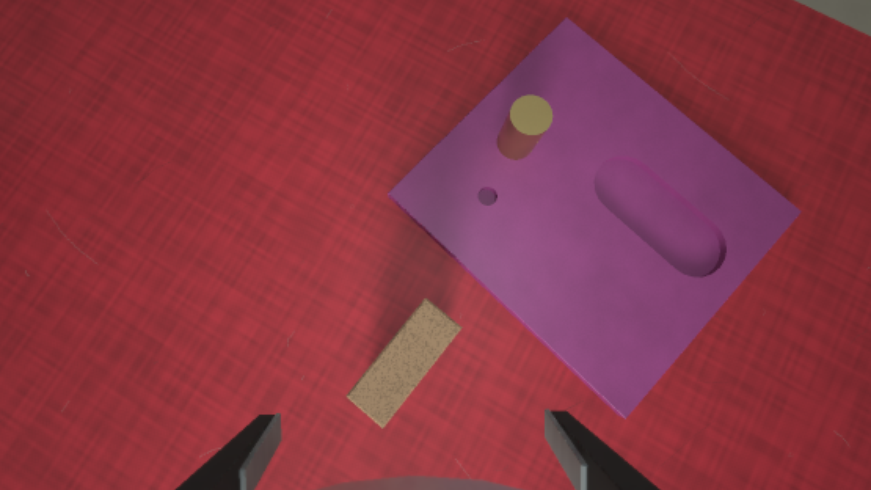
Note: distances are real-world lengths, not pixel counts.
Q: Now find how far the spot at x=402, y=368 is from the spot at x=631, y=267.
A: 0.158 m.
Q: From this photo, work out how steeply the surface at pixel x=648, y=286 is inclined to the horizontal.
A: 0 degrees.
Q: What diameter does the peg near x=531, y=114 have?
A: 0.023 m.
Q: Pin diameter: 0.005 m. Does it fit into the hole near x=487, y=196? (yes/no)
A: Yes.
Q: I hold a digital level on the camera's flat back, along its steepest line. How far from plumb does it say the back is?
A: 80 degrees.
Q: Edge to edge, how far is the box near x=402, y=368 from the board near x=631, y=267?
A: 0.031 m.
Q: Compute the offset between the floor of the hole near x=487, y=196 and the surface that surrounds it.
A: 0.005 m.
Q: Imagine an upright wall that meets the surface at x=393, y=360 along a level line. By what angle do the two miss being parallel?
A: 90 degrees.
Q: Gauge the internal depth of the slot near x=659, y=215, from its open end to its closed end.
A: 0.005 m.
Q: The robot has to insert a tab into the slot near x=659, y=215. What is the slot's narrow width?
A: 0.037 m.
